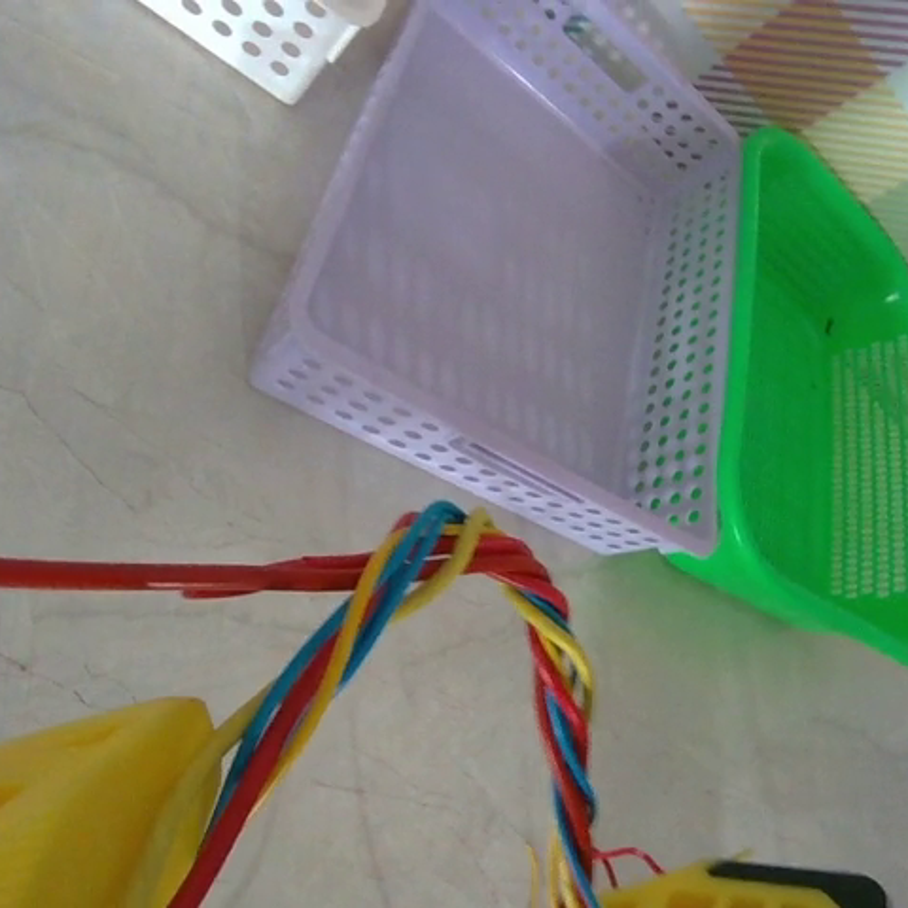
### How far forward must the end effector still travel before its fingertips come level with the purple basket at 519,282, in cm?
41 cm

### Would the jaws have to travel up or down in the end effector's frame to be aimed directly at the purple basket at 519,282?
down

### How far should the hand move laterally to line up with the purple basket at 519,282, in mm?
left by 30 mm

